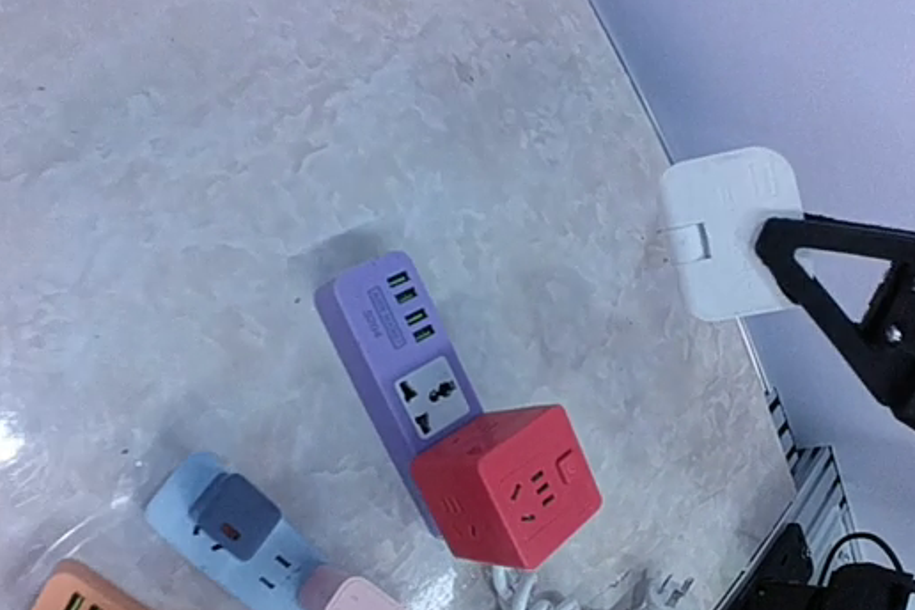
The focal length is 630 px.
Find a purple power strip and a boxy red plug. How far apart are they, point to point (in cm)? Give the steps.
Purple power strip: at (380, 318), depth ≈ 31.0 cm
Boxy red plug: at (506, 486), depth ≈ 27.0 cm
Difference across the image ≈ 10.1 cm
Depth difference = 31.0 - 27.0 = 4.0 cm
Straight-line distance = sqrt(difference across the image^2 + depth difference^2) = sqrt(10.1^2 + 4.0^2) = 10.9 cm
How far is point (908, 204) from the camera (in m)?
0.47
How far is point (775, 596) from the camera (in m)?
0.50
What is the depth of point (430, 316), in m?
0.33
